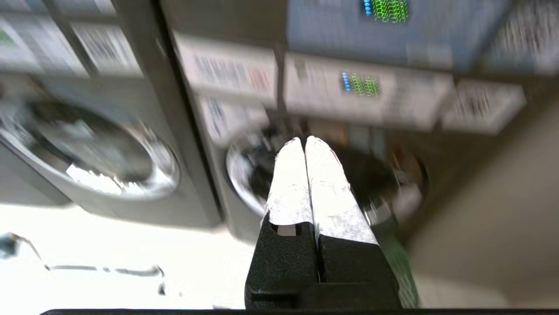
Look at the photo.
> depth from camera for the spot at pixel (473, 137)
55.2 centimetres from the camera.
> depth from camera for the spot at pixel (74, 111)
73.4 centimetres from the camera.
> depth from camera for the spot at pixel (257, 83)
52.6 centimetres from the camera.
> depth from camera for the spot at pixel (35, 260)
119.2 centimetres from the camera.
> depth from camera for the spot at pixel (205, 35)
47.0 centimetres from the camera.
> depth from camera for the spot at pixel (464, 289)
112.2 centimetres from the camera.
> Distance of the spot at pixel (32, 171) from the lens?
Its depth is about 111.2 centimetres.
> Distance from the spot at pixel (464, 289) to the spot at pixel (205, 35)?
About 130.7 centimetres apart.
